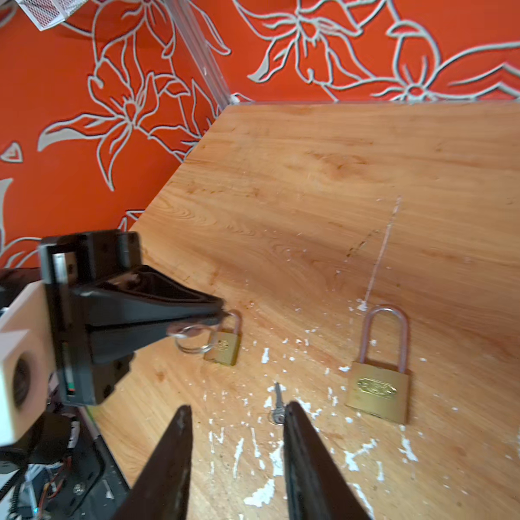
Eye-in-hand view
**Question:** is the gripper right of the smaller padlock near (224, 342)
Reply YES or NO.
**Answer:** YES

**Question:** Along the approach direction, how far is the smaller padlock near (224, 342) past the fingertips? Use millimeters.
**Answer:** roughly 254 mm

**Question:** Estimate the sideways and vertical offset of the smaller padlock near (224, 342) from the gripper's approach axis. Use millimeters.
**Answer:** left: 17 mm and down: 207 mm

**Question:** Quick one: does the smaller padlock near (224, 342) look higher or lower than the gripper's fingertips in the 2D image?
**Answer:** higher

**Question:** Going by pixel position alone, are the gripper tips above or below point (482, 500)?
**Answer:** above

